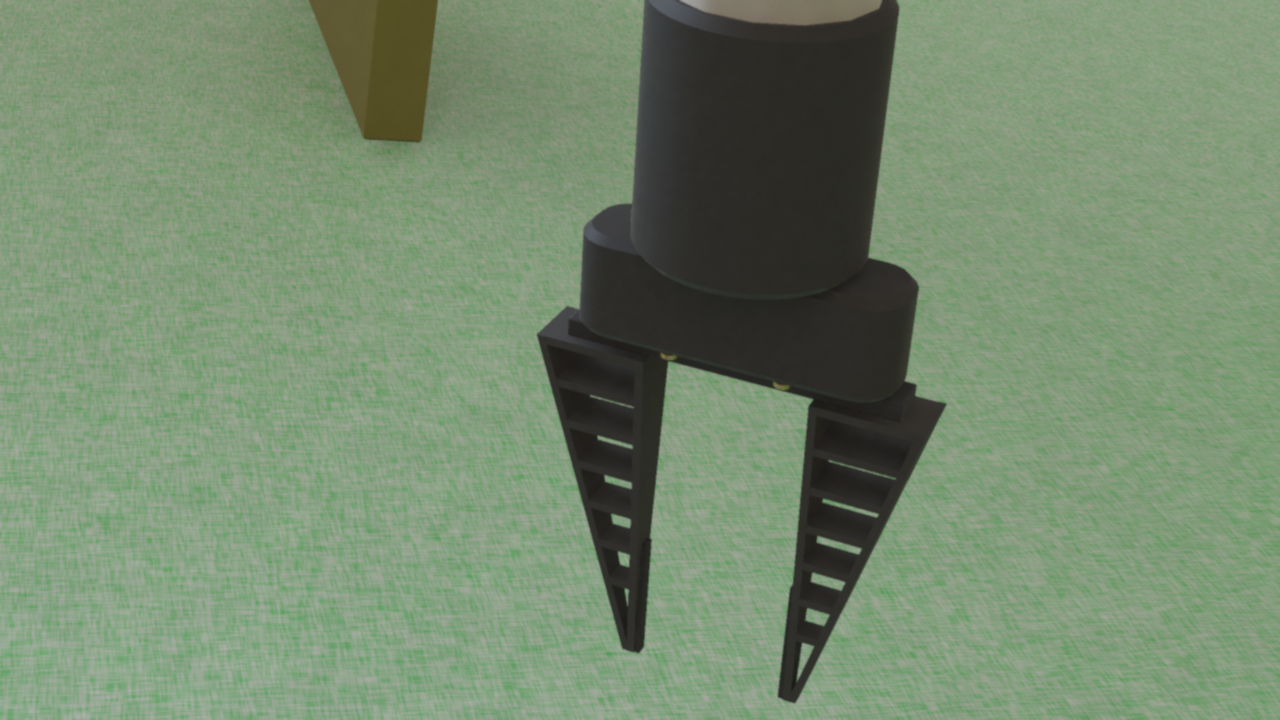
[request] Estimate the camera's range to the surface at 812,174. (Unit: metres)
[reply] 0.50 metres
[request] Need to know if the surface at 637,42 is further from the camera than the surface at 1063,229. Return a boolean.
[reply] true
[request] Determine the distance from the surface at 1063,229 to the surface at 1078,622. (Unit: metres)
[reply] 1.26 metres
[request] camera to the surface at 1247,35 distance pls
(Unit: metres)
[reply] 4.75 metres
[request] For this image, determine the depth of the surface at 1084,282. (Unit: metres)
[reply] 3.14 metres
